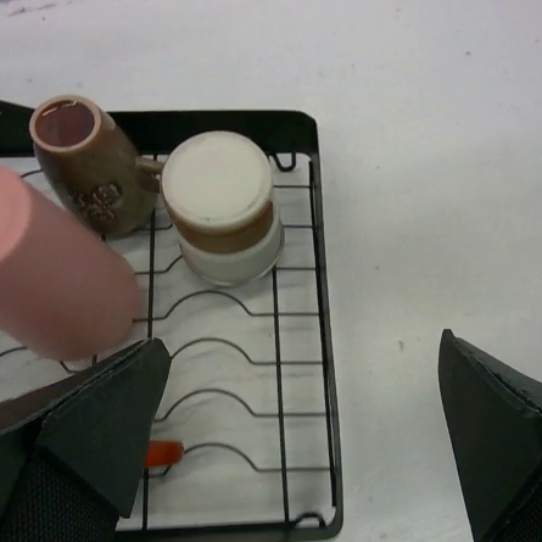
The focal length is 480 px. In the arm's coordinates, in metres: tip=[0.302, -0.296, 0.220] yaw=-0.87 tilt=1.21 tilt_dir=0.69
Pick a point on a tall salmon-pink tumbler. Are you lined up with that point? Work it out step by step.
Tall salmon-pink tumbler: pixel (7, 252)
Going straight down, the gripper lands at: (293, 432)
Error right in the picture ≈ -0.130 m
Error up in the picture ≈ 0.063 m
Picture right, in the arm's axes = (cos(yaw), sin(yaw)) = (cos(-0.87), sin(-0.87)) = (0.645, -0.764)
Picture up, in the arm's axes = (-sin(yaw), cos(yaw)) = (0.764, 0.645)
Move = error right × picture right + error up × picture up = -0.130 × (0.645, -0.764) + 0.063 × (0.764, 0.645) = (-0.036, 0.140) m
New position = tip + move = (0.302, -0.296) + (-0.036, 0.140) = (0.266, -0.156) m
Distance to move = √((-0.036)² + 0.140²) = 0.145 m
Lined up (within 0.02 m)? 0.145 ≥ 0.02, so no
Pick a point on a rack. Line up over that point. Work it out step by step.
Rack: pixel (249, 402)
Going straight down, the gripper lands at: (293, 432)
Error right in the picture ≈ -0.031 m
Error up in the picture ≈ 0.019 m
Picture right, in the arm's axes = (cos(yaw), sin(yaw)) = (cos(-0.87), sin(-0.87)) = (0.645, -0.764)
Picture up, in the arm's axes = (-sin(yaw), cos(yaw)) = (0.764, 0.645)
Move = error right × picture right + error up × picture up = -0.031 × (0.645, -0.764) + 0.019 × (0.764, 0.645) = (-0.005, 0.036) m
New position = tip + move = (0.302, -0.296) + (-0.005, 0.036) = (0.297, -0.260) m
Distance to move = √((-0.005)² + 0.036²) = 0.036 m
Lined up before the move (within 0.02 m)? 0.036 ≥ 0.02, so no
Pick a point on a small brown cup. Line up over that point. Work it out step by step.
Small brown cup: pixel (91, 165)
Going straight down, the gripper lands at: (293, 432)
Error right in the picture ≈ -0.126 m
Error up in the picture ≈ 0.147 m
Picture right, in the arm's axes = (cos(yaw), sin(yaw)) = (cos(-0.87), sin(-0.87)) = (0.645, -0.764)
Picture up, in the arm's axes = (-sin(yaw), cos(yaw)) = (0.764, 0.645)
Move = error right × picture right + error up × picture up = -0.126 × (0.645, -0.764) + 0.147 × (0.764, 0.645) = (0.031, 0.191) m
New position = tip + move = (0.302, -0.296) + (0.031, 0.191) = (0.333, -0.105) m
Distance to move = √(0.031² + 0.191²) = 0.193 m
Lined up before the move (within 0.02 m)? 0.193 ≥ 0.02, so no
